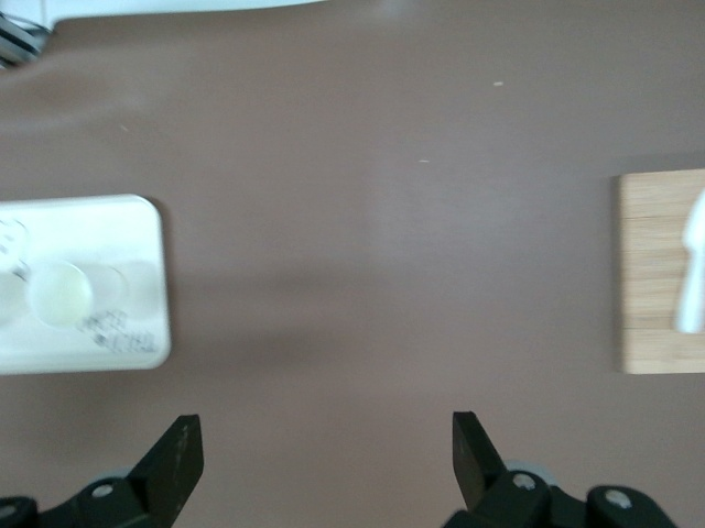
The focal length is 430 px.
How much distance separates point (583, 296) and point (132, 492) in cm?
52.8

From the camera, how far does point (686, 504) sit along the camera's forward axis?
518 mm

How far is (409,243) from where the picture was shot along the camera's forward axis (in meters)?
0.525

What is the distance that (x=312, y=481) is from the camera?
546 mm

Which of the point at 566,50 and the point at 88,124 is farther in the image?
the point at 88,124

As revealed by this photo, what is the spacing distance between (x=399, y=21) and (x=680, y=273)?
1.465 feet

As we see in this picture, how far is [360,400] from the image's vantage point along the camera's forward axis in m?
0.537

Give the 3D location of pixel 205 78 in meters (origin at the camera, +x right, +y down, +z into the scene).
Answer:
(-0.187, -0.234, 0.529)

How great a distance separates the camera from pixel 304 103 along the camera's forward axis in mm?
524

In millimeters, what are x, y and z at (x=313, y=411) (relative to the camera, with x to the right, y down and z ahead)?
(-53, 186, 542)

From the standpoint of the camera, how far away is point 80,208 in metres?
0.544

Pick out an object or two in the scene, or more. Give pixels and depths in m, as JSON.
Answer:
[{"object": "tray", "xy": [122, 231], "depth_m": 0.543}]

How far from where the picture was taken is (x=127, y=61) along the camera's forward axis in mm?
534

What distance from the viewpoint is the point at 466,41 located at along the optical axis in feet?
1.669

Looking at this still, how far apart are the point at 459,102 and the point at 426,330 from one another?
0.920ft

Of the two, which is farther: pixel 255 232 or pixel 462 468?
pixel 255 232

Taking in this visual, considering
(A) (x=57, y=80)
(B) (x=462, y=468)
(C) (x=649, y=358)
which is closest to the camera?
(B) (x=462, y=468)

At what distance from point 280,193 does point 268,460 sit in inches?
13.53
